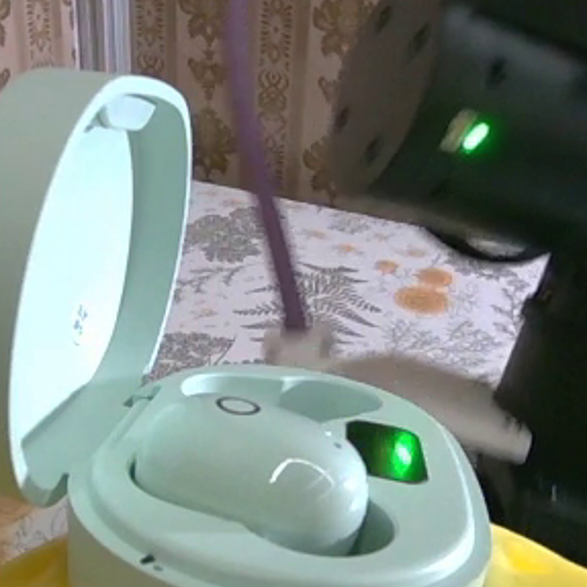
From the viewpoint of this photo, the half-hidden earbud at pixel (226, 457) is 0.078 m away.
